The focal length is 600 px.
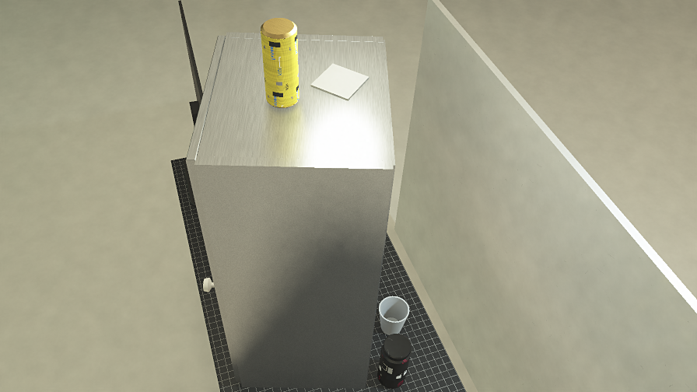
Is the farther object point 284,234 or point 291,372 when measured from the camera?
point 291,372

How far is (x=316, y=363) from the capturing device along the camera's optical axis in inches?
51.33

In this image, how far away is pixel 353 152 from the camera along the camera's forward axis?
0.886 metres

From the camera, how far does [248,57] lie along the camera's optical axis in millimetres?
1040

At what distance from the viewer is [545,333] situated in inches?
61.87

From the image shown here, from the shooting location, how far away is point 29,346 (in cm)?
215.5

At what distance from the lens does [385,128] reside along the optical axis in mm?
926

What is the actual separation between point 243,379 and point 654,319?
2.878ft

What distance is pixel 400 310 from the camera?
149.6cm

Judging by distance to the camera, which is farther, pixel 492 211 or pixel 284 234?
pixel 492 211

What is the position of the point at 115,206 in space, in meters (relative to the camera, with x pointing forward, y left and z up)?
(2.620, 1.023, -0.046)

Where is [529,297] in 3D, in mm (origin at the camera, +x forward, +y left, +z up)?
(1611, -488, -274)

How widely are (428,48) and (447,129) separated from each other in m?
0.261

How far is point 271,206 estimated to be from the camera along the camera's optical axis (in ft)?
3.030

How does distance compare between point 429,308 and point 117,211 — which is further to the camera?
point 117,211

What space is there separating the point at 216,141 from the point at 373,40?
0.374 meters

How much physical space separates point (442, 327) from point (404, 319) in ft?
2.918
